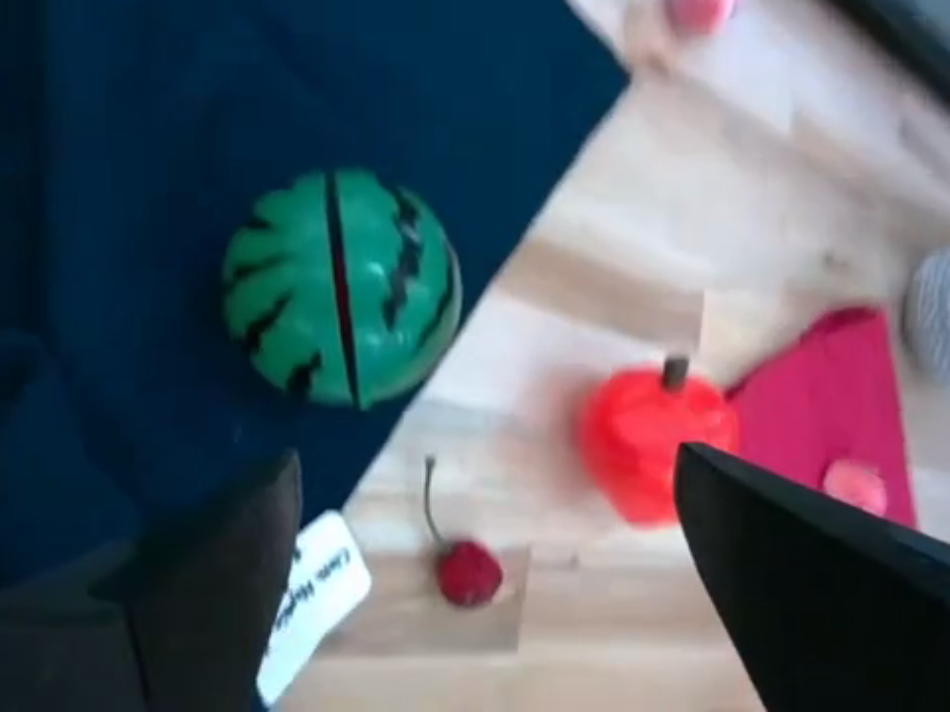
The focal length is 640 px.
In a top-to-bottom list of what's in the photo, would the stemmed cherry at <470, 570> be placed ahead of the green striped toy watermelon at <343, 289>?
no
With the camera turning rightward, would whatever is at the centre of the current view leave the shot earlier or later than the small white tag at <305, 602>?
later
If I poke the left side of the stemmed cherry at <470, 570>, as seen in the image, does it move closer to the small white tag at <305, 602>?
no
